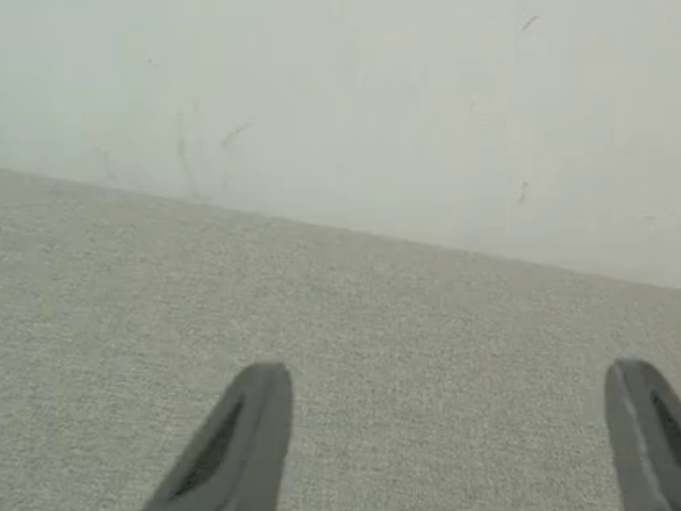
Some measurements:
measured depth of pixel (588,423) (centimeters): 33.3
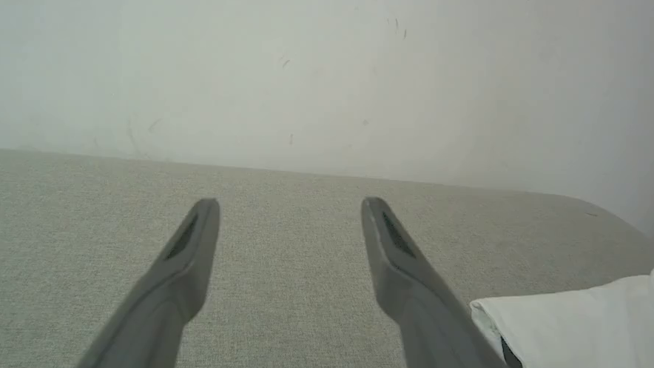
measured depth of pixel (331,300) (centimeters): 29.8
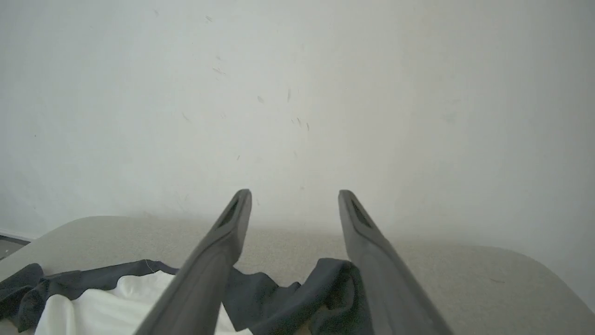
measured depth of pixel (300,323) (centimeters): 25.6
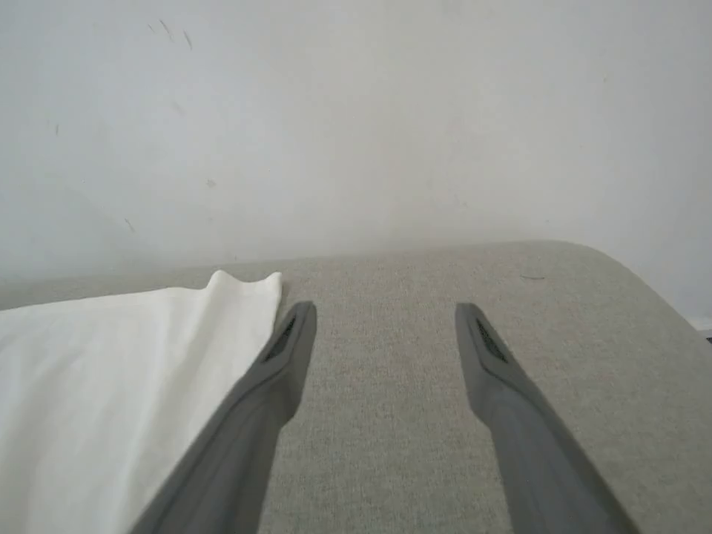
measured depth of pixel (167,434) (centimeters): 20.8
